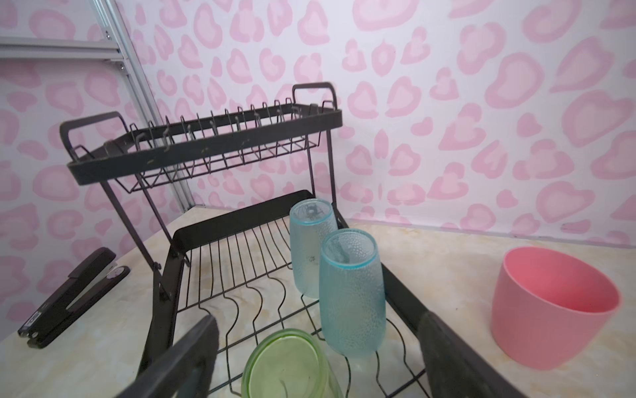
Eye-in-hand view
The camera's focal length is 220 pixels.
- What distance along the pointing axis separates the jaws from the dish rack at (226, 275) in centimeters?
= 23.0
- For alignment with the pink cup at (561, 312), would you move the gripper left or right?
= right
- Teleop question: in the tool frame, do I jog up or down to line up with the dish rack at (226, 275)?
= down
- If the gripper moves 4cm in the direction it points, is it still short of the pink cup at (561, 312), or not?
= Yep
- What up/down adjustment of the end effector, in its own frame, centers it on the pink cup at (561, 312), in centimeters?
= 7.6 down
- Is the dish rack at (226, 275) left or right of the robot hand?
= left
